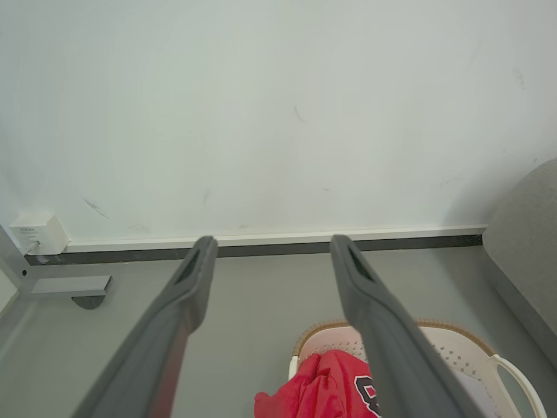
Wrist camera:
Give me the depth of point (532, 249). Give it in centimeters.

51.8

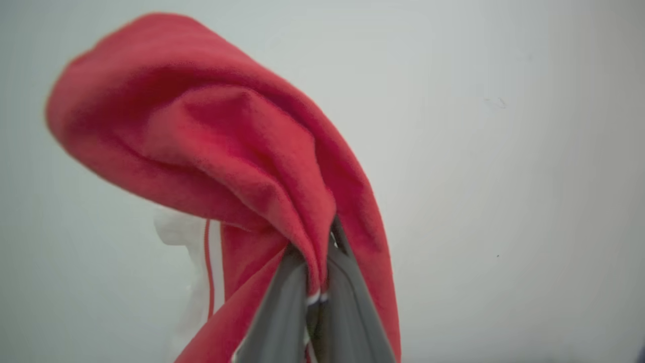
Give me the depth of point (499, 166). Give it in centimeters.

44.9

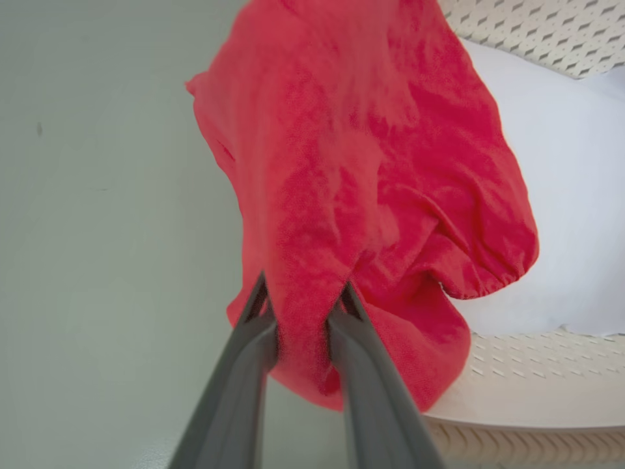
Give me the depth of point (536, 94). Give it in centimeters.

25.3

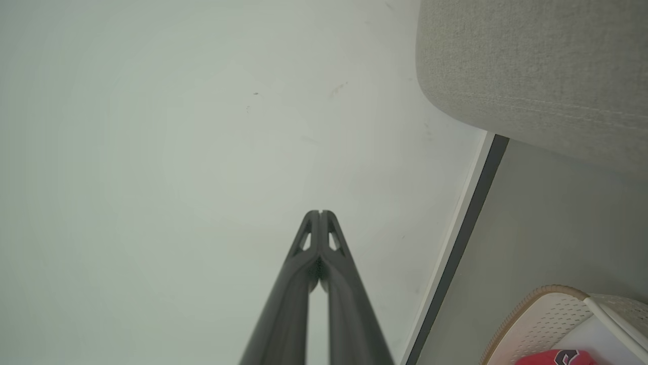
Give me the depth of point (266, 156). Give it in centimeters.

57.1

